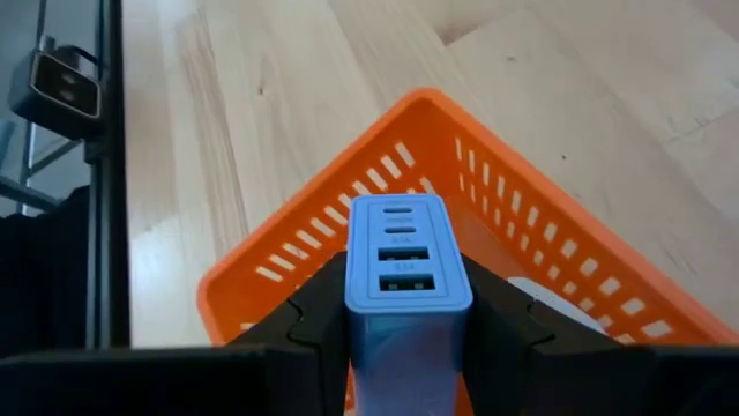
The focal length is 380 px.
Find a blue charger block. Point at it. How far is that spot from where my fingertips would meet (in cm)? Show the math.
Where the fingertips would meet: pixel (404, 269), depth ≈ 10.9 cm
Blue charger block: pixel (407, 290), depth ≈ 8.3 cm
Forward = object depth - fingertip depth = 8.3 - 10.9 = -2.6 cm
Right of the fingertips ≈ -0.2 cm
Down from the fingertips ≈ 0.0 cm
Total distance = sqrt(forward^2 + right^2 + down^2) = sqrt((-2.6)^2 + (-0.2)^2 + 0.0^2) = 2.6 cm
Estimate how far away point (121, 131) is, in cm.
29.4
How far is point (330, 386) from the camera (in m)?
0.070
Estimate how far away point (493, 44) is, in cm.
18.9
